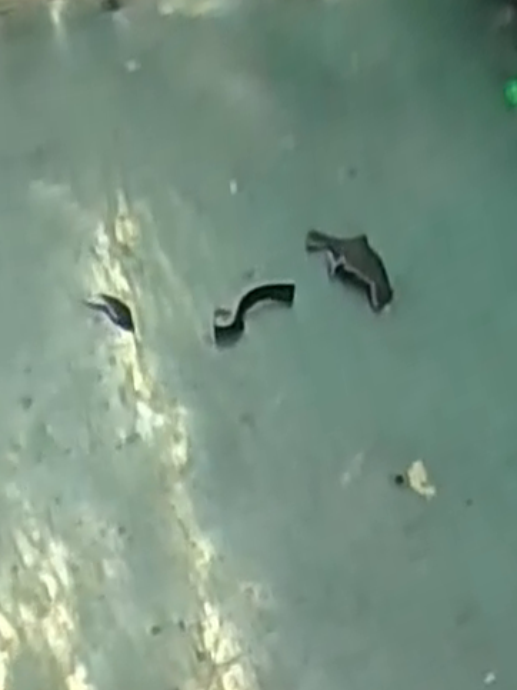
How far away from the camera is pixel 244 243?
13.01 inches

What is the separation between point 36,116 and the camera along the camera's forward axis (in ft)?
1.135

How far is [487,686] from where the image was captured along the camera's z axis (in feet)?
0.911

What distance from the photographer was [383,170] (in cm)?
34.6

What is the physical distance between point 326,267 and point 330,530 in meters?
0.081

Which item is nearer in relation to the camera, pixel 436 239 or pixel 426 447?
pixel 426 447

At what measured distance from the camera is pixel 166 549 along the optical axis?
0.286 meters

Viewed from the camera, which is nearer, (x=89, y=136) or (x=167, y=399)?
(x=167, y=399)

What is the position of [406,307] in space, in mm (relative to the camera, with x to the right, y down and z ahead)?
(44, -11, 328)

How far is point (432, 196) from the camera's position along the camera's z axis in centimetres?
34.4

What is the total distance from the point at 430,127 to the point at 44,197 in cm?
12.3

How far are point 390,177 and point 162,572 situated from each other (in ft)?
0.471

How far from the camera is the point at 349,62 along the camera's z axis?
0.360 meters

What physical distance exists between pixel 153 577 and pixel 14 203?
125 millimetres

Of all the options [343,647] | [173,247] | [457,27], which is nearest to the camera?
[343,647]

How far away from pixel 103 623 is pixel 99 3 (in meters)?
0.201

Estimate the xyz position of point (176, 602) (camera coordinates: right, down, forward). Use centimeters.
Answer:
(-2.1, 6.7, 28.0)

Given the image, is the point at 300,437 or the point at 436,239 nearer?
the point at 300,437

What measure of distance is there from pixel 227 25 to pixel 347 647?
202 mm

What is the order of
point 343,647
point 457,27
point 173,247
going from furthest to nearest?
point 457,27
point 173,247
point 343,647

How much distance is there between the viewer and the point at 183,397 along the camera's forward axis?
30.7 centimetres

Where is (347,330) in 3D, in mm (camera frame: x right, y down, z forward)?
(26, -4, 323)

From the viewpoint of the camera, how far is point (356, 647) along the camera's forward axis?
11.03 inches
